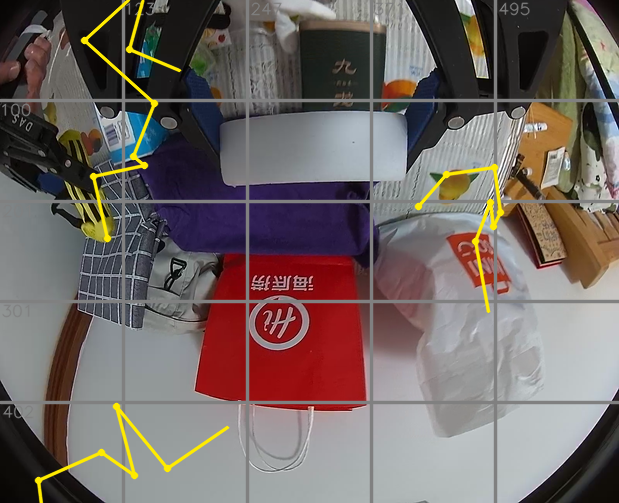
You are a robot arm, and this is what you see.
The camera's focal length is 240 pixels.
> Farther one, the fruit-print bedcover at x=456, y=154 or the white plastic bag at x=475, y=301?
the fruit-print bedcover
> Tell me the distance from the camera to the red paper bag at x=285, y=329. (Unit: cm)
approximately 30.3 cm
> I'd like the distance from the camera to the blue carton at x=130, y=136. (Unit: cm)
approximately 21.7 cm
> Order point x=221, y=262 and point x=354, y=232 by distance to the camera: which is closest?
point x=354, y=232
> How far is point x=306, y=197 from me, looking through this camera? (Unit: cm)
approximately 35.0 cm
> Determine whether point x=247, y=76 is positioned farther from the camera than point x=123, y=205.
no
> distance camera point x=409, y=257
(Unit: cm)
approximately 30.3 cm
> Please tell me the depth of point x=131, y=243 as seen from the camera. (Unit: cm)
approximately 33.6 cm
